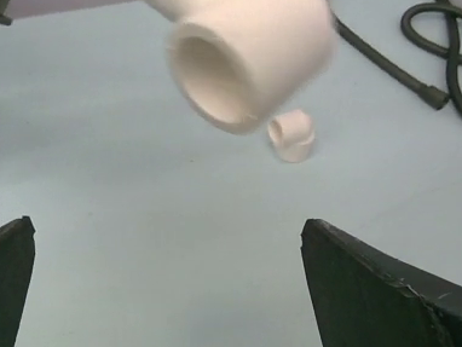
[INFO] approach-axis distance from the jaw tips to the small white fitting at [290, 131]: 25.1 cm
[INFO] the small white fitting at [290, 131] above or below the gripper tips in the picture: Above
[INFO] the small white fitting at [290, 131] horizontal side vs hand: Right
